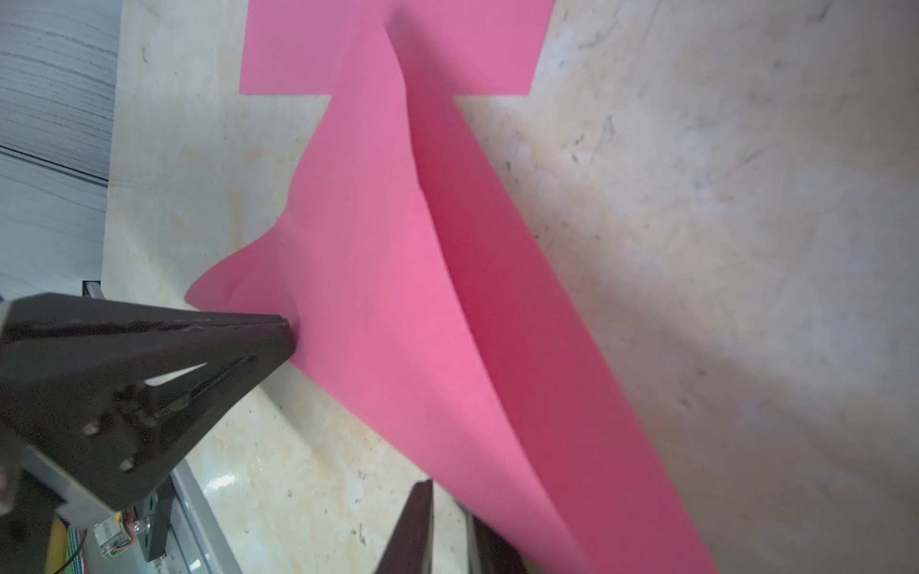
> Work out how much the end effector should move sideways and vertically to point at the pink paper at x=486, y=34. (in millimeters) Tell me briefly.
8 mm to the right and 110 mm up.
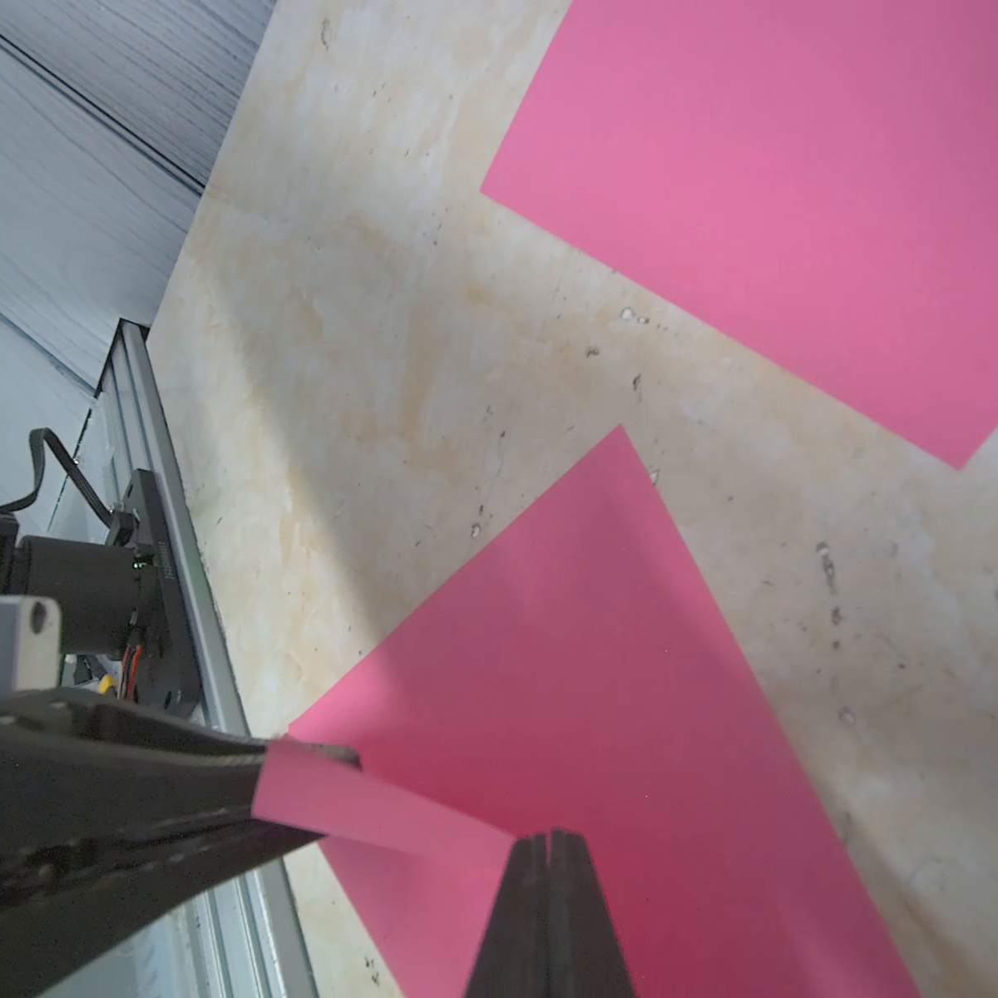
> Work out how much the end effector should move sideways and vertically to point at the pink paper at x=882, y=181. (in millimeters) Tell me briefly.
69 mm to the right and 96 mm up.
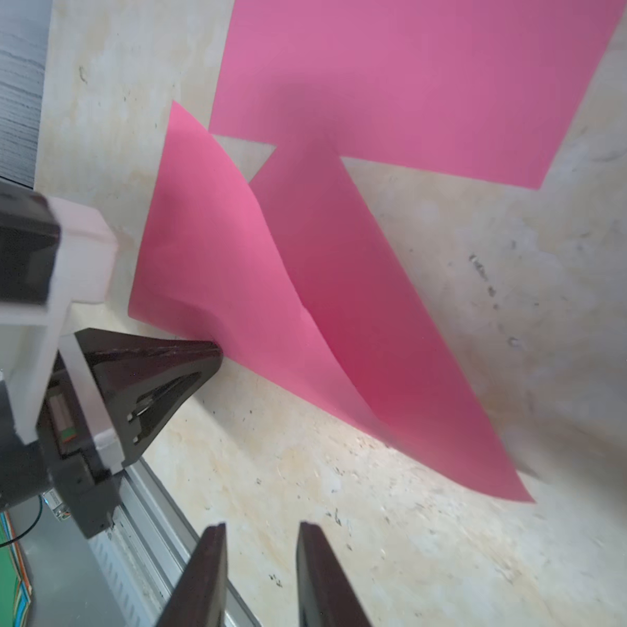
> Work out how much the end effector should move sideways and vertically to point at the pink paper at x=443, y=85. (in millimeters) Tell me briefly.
69 mm to the right and 107 mm up.
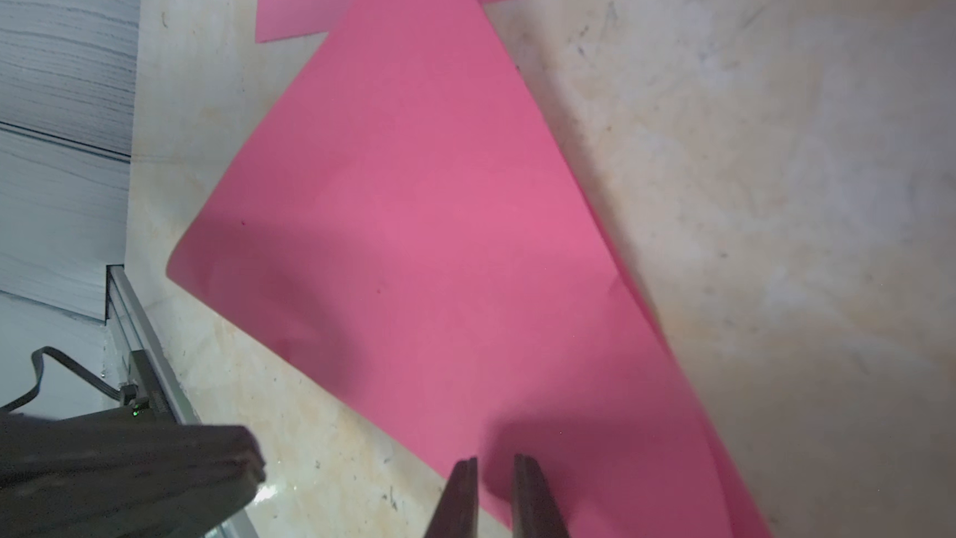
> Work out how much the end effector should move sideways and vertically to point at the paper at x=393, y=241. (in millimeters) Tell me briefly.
32 mm to the left and 42 mm up.
